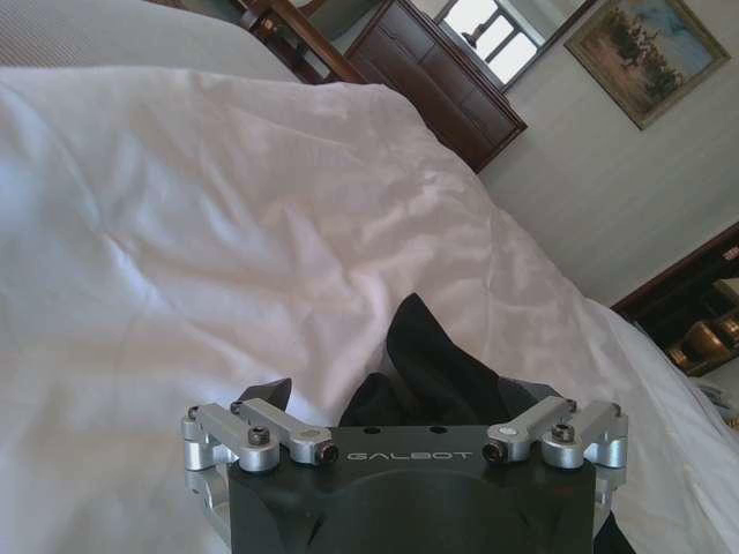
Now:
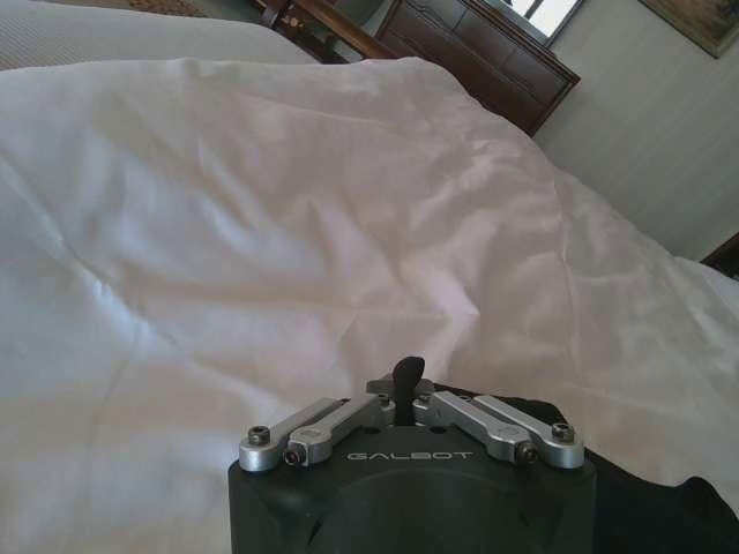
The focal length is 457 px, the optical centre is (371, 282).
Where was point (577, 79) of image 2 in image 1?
[525, 126]
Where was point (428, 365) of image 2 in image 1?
[367, 351]
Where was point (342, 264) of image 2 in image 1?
[305, 265]
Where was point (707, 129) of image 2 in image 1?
[628, 190]
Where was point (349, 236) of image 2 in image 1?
[312, 241]
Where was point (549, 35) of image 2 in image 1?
[504, 82]
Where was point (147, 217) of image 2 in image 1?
[159, 205]
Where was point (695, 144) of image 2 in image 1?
[617, 202]
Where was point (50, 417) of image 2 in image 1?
[86, 347]
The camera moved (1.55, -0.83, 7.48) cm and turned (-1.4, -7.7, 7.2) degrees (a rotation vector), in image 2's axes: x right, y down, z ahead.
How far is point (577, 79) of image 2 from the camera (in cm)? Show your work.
Same point in image 1: (525, 126)
Lens distortion: small
Without the rotation = (525, 126) rotated by (1.4, 7.7, -7.2) degrees = (575, 81)
Disparity in x = 575 − 577 = -2 px, too small to triangulate
Depth by eye ≈ 248.0 cm
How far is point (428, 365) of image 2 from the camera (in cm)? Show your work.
Same point in image 1: (367, 351)
Lens distortion: small
Without the rotation = (367, 351) rotated by (1.4, 7.7, -7.2) degrees = (437, 336)
Disparity in y = 336 − 365 = -29 px
Pixels from centre = 336 − 282 = 54 px
Depth = (focal length × move down − pixels from centre × move ahead) / disparity = (457 × (-0.83) − 54 × 7.48) / (-29) = (-379.31 − 403.92) / (-29) = -783.23 / (-29) = 27.0 cm
